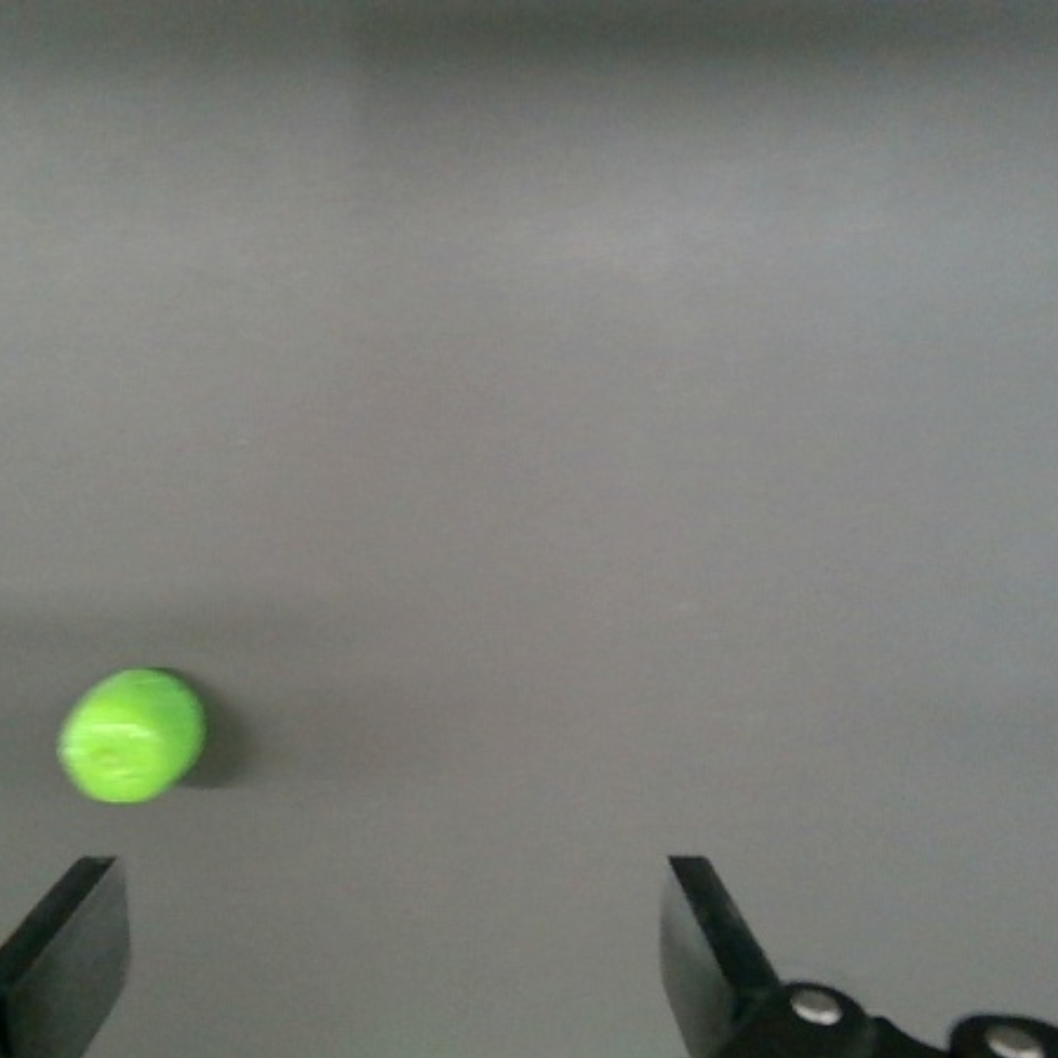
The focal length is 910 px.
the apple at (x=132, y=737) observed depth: 20.7 inches
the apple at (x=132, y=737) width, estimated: 3.4 inches
